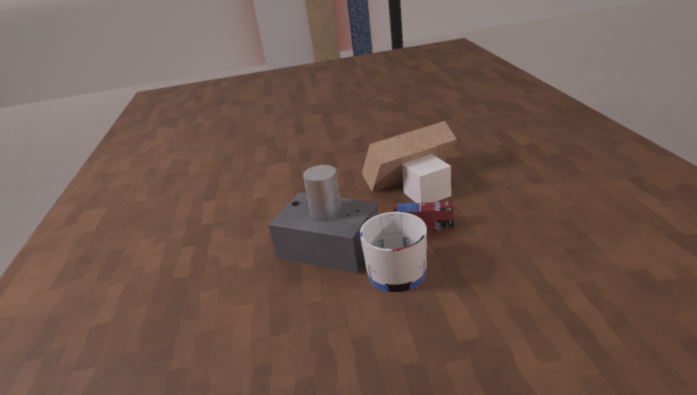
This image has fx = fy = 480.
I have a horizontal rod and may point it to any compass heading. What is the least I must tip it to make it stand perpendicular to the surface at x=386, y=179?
32°.
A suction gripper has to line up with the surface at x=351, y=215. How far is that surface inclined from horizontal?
1°.
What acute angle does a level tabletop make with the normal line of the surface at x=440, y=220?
0°.
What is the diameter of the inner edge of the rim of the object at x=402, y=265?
8.2 centimetres.
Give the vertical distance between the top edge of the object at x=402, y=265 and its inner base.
7.0 centimetres.
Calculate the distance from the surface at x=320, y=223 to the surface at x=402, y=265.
14.1 centimetres.
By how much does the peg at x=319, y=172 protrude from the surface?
6.8 centimetres.
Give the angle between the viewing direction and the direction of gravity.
59°.
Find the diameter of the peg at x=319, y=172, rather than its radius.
4.7 centimetres.
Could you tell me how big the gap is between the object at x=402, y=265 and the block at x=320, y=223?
0.8 centimetres.
